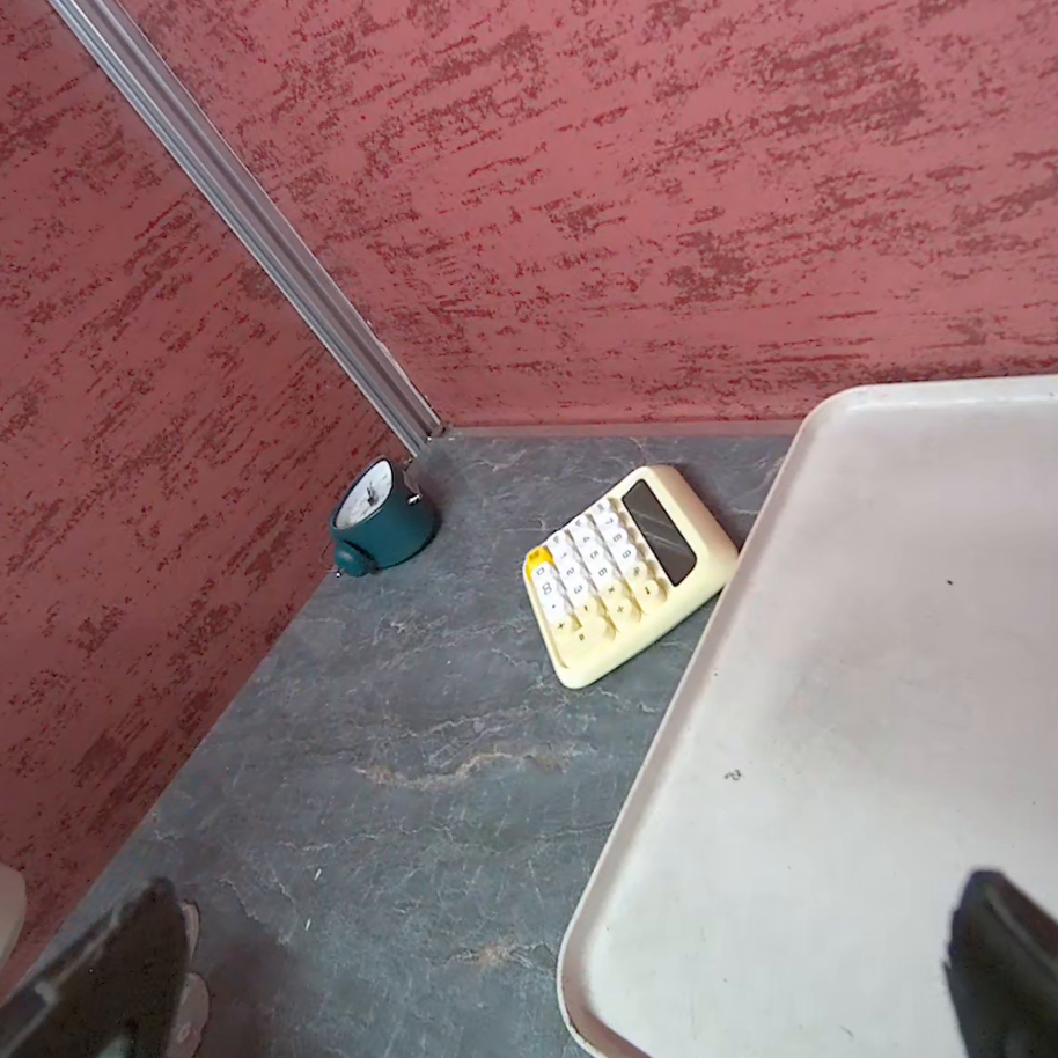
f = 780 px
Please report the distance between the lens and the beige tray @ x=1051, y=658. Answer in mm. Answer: Around 342 millimeters
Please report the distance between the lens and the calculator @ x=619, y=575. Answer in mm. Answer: Around 499 millimeters
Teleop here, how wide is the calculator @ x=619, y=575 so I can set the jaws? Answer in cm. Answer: Around 12.8 centimeters
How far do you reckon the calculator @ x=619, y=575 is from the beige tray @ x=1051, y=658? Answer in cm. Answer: Around 23.7 centimeters
